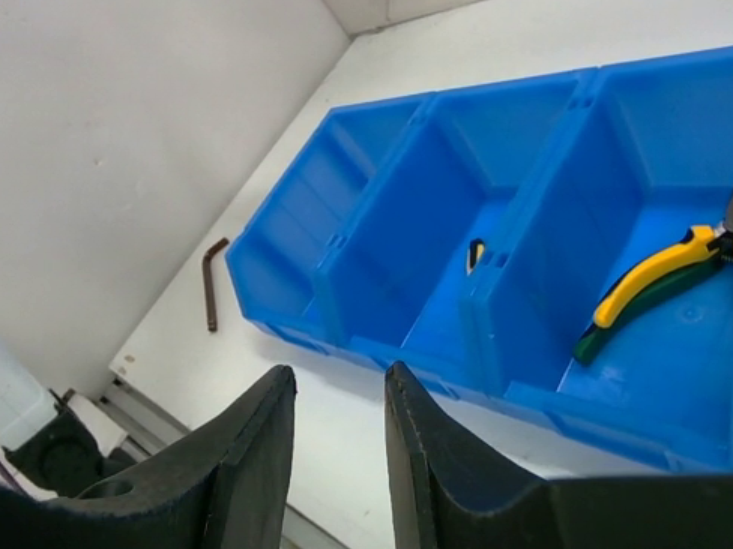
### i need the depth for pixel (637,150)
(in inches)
17.3 in

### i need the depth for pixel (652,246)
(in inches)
17.1 in

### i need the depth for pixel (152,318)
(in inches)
33.6 in

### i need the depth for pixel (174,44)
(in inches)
34.2 in

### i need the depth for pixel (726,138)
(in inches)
15.6 in

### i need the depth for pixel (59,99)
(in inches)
30.5 in

